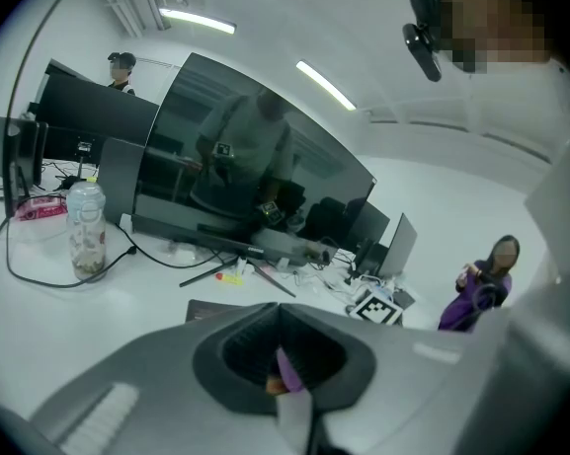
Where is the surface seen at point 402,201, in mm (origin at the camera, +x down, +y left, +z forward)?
(-457, -2079, 2250)

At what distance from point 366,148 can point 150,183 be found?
4031mm

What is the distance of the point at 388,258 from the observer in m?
0.763

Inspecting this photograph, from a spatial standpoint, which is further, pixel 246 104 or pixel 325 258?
pixel 325 258

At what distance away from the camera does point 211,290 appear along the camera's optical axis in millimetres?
321

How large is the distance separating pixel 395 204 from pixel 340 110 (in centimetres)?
239.5

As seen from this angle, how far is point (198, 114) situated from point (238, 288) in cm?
41.3

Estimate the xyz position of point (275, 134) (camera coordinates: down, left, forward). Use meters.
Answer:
(-0.201, 0.020, 0.291)

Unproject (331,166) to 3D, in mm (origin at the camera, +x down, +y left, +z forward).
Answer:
(-168, -128, 384)

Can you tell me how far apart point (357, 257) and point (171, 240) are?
3.180 feet

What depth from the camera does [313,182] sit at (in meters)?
0.381

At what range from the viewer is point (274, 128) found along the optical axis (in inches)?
11.20

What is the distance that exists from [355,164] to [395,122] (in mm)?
3884

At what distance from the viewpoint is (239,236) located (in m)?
0.360

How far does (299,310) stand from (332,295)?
1.754 ft

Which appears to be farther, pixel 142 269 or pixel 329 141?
pixel 329 141

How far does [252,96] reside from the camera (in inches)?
9.34

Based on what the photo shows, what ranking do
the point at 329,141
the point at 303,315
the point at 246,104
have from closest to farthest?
the point at 303,315 → the point at 246,104 → the point at 329,141

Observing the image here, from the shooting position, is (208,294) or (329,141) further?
(329,141)

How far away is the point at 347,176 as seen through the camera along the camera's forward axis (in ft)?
1.381

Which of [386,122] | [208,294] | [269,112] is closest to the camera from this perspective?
[269,112]

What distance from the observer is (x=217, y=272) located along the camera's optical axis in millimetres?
384

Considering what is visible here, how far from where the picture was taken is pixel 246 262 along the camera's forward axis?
45.9 cm
